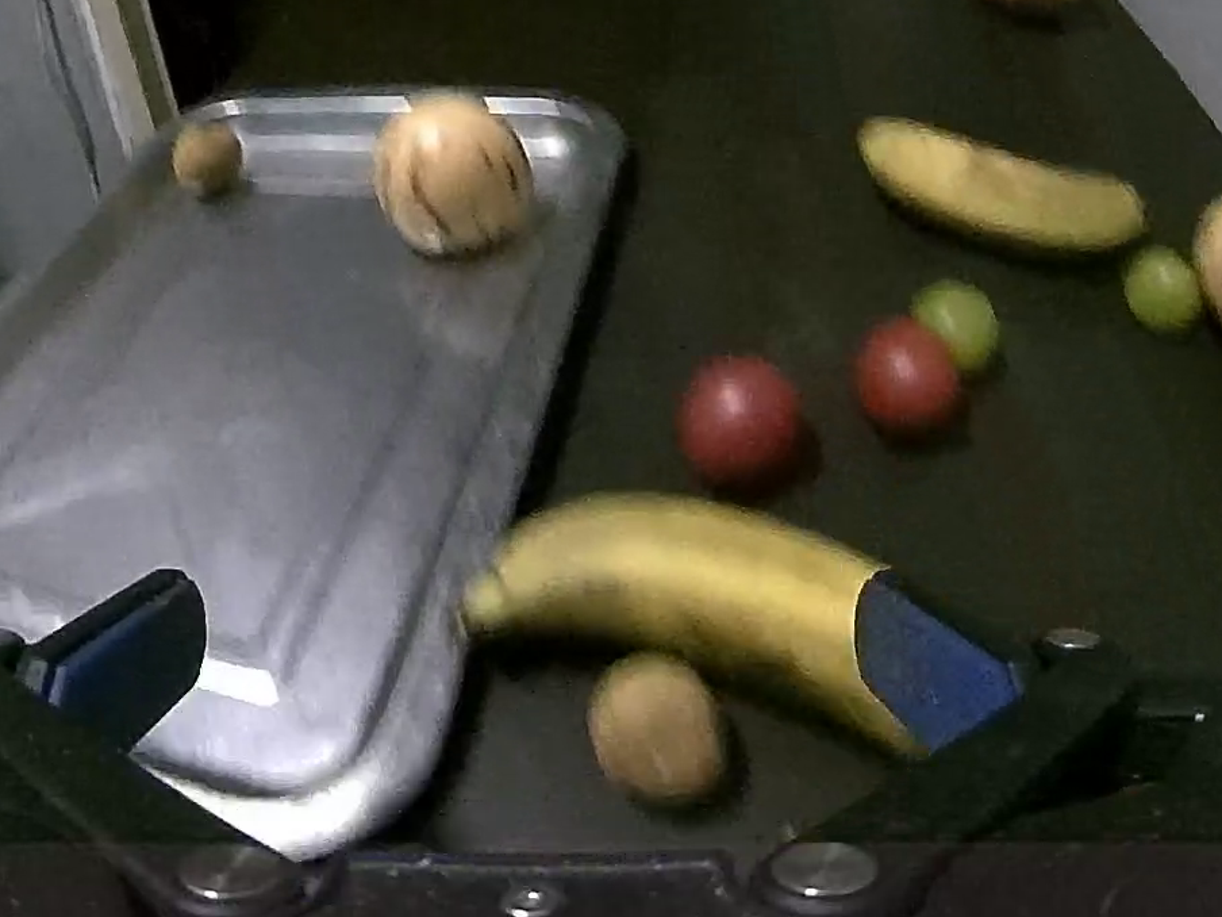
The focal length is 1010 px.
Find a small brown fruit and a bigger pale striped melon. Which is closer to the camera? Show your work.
Small brown fruit: at (657, 726), depth ≈ 18.8 cm
Bigger pale striped melon: at (454, 192), depth ≈ 33.1 cm
Depths: 18.8 < 33.1
Closer: small brown fruit
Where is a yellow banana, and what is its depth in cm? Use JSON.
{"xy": [695, 609], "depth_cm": 20.3}
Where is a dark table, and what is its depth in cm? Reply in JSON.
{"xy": [1128, 487], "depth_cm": 24.4}
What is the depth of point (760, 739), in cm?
20.8
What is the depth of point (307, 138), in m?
0.43
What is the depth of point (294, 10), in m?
0.56
